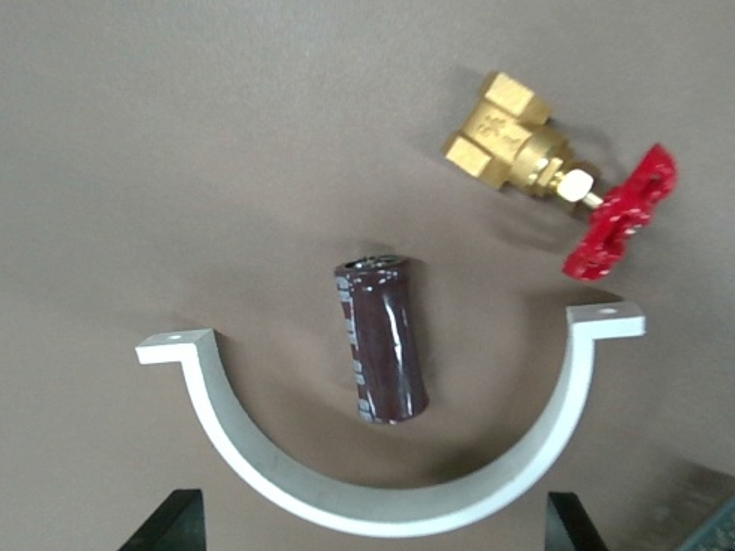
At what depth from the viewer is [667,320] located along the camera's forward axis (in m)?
0.221

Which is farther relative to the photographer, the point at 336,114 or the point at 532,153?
the point at 336,114

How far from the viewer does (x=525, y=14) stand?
20.9cm

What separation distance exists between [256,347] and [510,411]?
0.113m

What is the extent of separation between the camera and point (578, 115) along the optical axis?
21.2 cm

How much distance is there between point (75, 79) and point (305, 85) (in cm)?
9.5

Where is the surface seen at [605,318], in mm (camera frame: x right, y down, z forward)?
(87, 16, 204)

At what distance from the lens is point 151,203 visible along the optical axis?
0.250 m

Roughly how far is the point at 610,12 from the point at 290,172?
13.2 centimetres

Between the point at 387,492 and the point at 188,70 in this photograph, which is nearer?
the point at 188,70

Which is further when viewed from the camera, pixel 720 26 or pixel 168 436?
pixel 168 436

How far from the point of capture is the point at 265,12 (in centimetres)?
22.5

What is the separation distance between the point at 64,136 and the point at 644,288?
0.798ft

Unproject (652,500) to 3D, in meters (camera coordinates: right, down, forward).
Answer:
(0.123, 0.098, 0.237)

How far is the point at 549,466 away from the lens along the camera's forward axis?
0.242 m

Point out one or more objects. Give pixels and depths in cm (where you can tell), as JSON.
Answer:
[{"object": "dark electrolytic capacitor", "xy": [383, 339], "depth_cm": 21.6}, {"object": "white half-ring clamp", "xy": [377, 499]}]

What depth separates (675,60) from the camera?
7.97 inches

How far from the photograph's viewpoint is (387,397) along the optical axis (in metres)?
0.221
